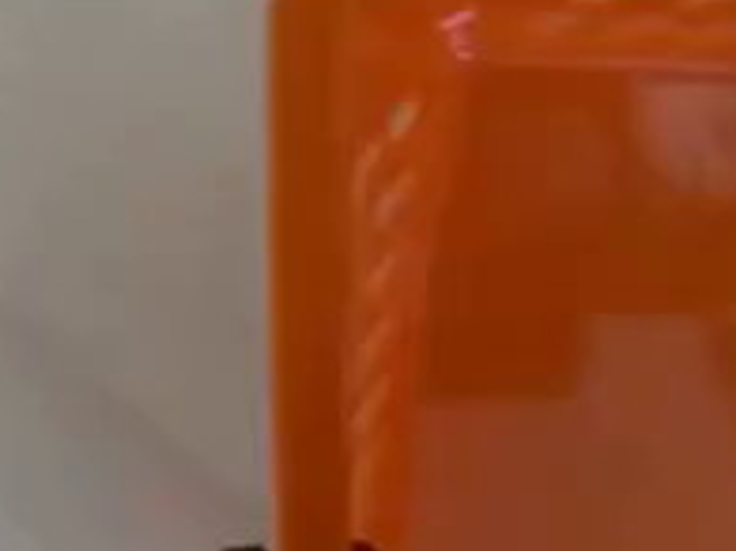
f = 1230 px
Estimate how far from the lens the surface at (443, 330) is.
(A) 16 inches (B) 6 inches (C) 11 inches (D) 8 inches
=> B
What distance separates the surface at (137, 32) from the camera?
(A) 9 inches (B) 6 inches
=> B
From the camera, how far is the surface at (107, 250)?
(A) 8 inches (B) 3 inches (C) 4 inches (D) 6 inches
=> D
Estimate the real-world distance between the surface at (137, 32) and the surface at (466, 398).
(A) 4 inches (B) 2 inches
=> B
What is the direct line distance between the surface at (696, 254) and the surface at (107, 250)?
(A) 3 inches (B) 2 inches
=> A
What's the depth of the surface at (681, 435) in this frame?
(A) 39 inches (B) 21 inches (C) 6 inches (D) 11 inches
=> C
camera to the surface at (466, 398) distance pls
(A) 12 inches (B) 6 inches
=> B
